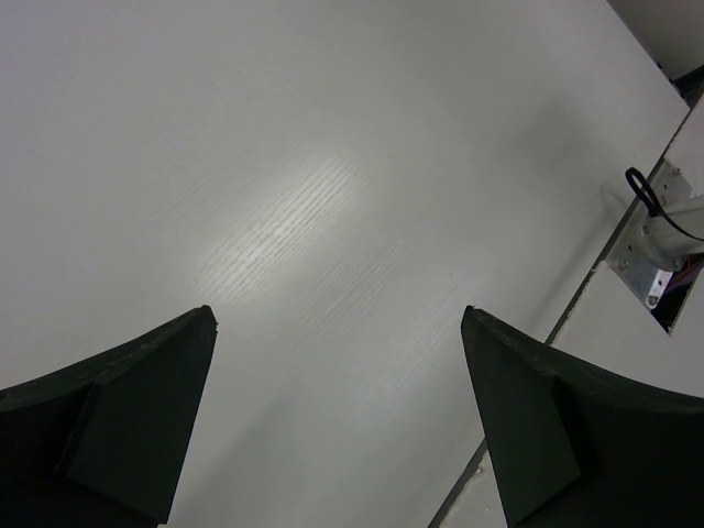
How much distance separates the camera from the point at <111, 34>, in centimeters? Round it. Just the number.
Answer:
35
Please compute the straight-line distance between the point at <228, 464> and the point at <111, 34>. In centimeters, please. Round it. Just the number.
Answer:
36
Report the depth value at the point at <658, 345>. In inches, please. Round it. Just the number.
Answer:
20
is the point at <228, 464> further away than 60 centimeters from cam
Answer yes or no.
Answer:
No.
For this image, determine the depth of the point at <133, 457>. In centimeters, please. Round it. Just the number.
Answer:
10
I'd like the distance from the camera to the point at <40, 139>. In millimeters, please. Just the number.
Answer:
321
